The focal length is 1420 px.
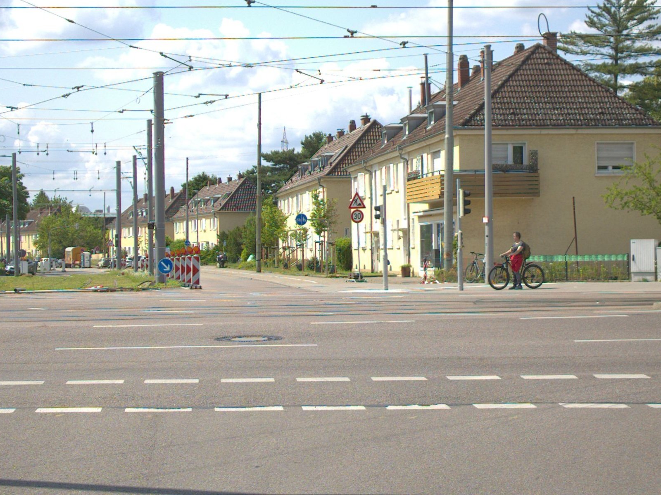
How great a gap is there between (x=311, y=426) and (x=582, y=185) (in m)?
50.7

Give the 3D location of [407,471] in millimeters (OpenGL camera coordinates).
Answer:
(483, -1392, -8847)

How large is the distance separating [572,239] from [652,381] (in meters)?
47.2

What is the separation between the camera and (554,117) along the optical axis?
5987cm

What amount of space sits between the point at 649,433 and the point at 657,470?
1.38 m

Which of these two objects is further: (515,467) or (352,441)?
(352,441)

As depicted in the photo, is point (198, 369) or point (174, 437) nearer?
point (174, 437)

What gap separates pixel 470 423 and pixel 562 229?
49806 millimetres

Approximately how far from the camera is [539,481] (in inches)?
339

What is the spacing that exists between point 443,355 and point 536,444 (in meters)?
5.37

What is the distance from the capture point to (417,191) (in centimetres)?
7076

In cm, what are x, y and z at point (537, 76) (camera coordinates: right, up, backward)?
(894, 733, -6136)

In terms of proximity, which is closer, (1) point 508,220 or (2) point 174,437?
(2) point 174,437

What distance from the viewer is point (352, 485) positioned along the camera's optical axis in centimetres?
827

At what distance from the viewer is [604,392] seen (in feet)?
41.4

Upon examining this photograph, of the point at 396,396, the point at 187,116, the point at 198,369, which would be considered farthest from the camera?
the point at 187,116

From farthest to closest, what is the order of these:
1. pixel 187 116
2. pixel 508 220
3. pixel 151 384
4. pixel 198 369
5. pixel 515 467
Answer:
1. pixel 508 220
2. pixel 187 116
3. pixel 198 369
4. pixel 151 384
5. pixel 515 467

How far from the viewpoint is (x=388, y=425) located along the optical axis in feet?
35.1

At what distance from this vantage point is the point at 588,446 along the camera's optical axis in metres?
9.80

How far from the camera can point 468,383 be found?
1294 cm

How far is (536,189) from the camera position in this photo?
192ft

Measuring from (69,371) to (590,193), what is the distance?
157 ft

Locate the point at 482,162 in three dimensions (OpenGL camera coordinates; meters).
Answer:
(6.34, 3.52, -59.27)
